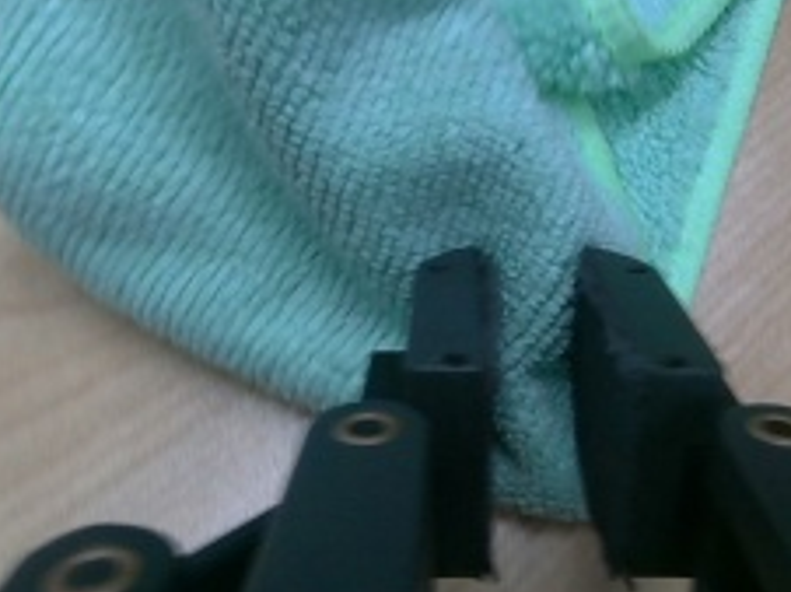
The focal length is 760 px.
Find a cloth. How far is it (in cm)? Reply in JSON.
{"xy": [306, 92], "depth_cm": 9.9}
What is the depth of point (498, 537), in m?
0.102
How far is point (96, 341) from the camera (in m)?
0.115
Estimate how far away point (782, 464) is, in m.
0.067
